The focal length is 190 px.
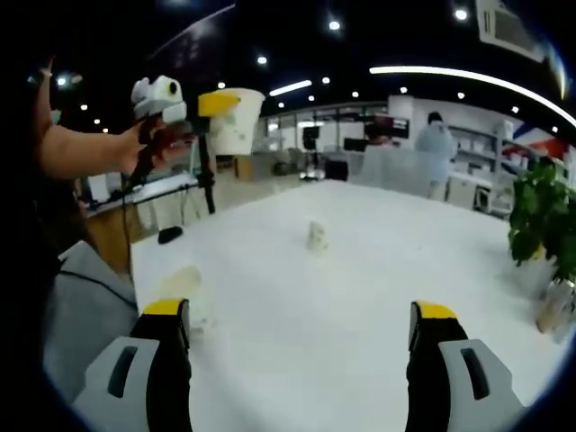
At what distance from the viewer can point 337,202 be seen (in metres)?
0.81

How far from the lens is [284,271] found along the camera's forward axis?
1.281ft

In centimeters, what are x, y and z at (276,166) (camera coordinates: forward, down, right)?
(565.0, -162.0, -61.8)

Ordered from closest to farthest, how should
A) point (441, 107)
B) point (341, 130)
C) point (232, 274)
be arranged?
point (232, 274), point (441, 107), point (341, 130)

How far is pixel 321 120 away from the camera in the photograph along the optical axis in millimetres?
5377

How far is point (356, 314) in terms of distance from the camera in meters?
0.27

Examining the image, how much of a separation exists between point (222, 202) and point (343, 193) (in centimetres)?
322.3

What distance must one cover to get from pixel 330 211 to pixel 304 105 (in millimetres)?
5908

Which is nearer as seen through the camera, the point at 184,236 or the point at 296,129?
the point at 184,236

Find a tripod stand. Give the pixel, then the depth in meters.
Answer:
(207, 180), 0.797 meters

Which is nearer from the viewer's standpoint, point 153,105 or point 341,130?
point 153,105

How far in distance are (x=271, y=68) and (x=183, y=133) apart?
4434mm

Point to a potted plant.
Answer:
(540, 220)

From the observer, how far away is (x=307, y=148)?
4779mm

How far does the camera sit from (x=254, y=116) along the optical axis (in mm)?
211

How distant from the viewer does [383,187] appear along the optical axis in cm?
105.1

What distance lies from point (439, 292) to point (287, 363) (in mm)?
310

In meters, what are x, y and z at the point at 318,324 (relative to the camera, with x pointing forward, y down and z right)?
(0.260, 0.162, 0.033)

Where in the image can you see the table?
(377, 271)

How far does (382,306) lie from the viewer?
0.916 ft
